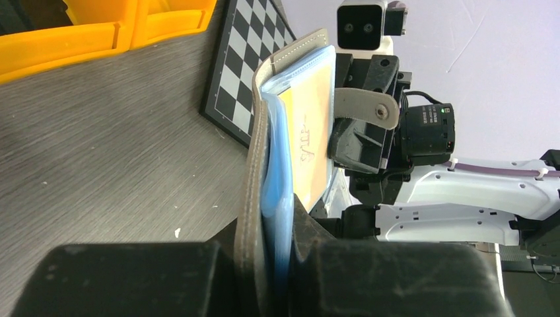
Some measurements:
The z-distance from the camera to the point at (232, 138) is 410mm.
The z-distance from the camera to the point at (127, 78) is 276mm.
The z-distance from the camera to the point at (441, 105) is 302mm.
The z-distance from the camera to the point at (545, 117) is 606mm.
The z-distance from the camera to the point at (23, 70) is 178mm.
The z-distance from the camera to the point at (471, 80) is 612mm.
